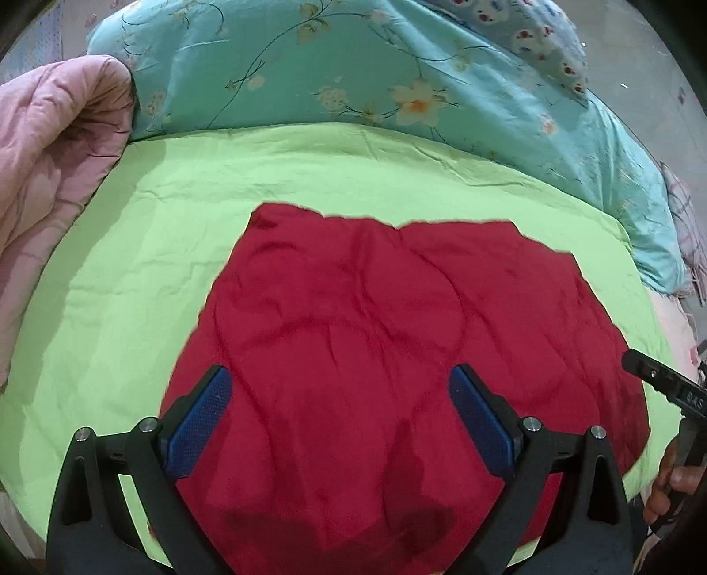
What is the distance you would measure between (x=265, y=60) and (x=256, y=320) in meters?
0.428

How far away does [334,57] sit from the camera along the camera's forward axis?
0.324 metres

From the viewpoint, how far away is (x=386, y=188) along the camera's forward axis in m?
0.407

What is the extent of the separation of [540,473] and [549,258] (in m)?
0.302

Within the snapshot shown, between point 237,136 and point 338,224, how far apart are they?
0.334 m

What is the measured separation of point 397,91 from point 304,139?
0.610 feet

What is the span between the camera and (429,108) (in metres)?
0.395

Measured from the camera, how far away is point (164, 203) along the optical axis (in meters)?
0.337

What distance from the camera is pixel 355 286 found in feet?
0.662

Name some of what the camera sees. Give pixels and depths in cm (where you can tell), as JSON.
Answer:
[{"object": "red padded garment", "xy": [376, 345], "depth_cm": 17.2}, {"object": "turquoise floral quilt", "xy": [354, 75], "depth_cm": 35.4}, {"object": "pink padded quilt", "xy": [49, 155]}, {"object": "lime green sheet", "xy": [133, 274], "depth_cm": 26.8}]

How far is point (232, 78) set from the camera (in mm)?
336

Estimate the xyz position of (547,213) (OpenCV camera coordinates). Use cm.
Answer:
(44.3, -16.2, 44.6)

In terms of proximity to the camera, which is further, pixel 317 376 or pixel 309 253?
pixel 309 253

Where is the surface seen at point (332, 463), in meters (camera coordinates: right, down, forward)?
(-0.004, 0.093, 0.125)

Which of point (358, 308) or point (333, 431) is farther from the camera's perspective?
point (358, 308)

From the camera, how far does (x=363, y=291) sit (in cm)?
20.0

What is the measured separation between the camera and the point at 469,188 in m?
0.449

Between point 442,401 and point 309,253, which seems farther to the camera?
point 309,253
